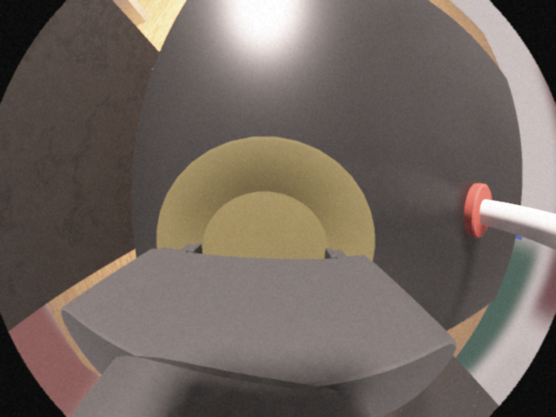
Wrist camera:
Which of the surface at (171, 191) and the surface at (124, 224) is at the greater distance from the camera?
surface at (124, 224)
Less than 4.1 in between the lens and the plate @ (267, 203)? Yes or no?
no
Estimate depth: the surface at (426, 149). Report lengths in inches. Leave out the unit.
6.5
Give me the depth of the surface at (316, 54). Report lengths in inches. Leave out the unit.
5.7
depth from camera for the surface at (307, 20)
Report lengths in inches. Leave out the unit.
5.4
